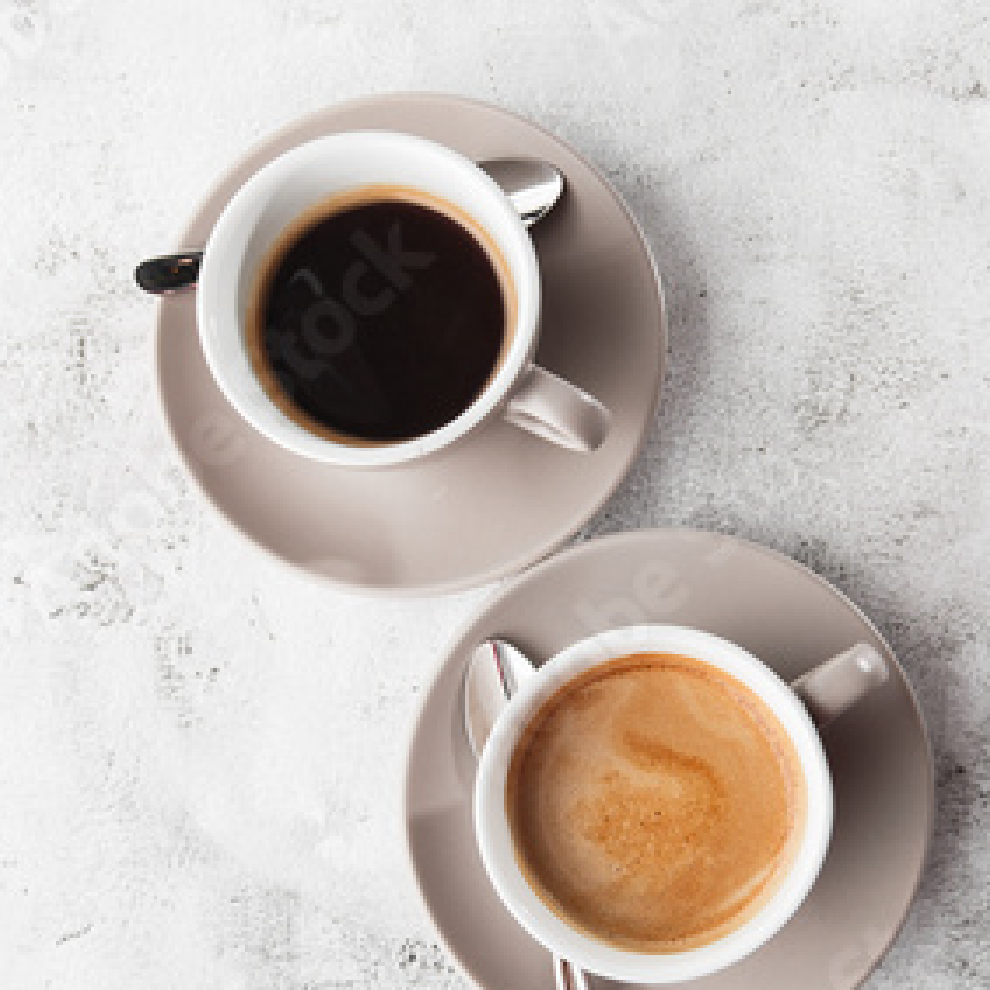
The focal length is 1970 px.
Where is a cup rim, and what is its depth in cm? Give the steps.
Position in the image: (589, 942)
Edge pixels: (519, 921), (788, 683)
Apparent size = sqrt((788 - 519)**2 + (921 - 683)**2) = 359 px
Actual size ~ 9.5 cm
Depth = focal length * actual size / apparent size = 1970 * 9.5 / 359 = 52.1 cm
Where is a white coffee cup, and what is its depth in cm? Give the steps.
Position in the image: (348, 176)
Edge pixels: (222, 215), (606, 411)
Apparent size = sqrt((606 - 222)**2 + (411 - 215)**2) = 431 px
Actual size ~ 11.5 cm
Depth = focal length * actual size / apparent size = 1970 * 11.5 / 431 = 52.6 cm
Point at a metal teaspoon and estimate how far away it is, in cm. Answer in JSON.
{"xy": [568, 977], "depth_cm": 54.9}
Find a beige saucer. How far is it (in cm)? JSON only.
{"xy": [855, 757], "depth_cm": 55.1}
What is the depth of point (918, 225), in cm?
59.1
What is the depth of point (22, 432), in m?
0.60
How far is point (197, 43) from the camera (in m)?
0.60
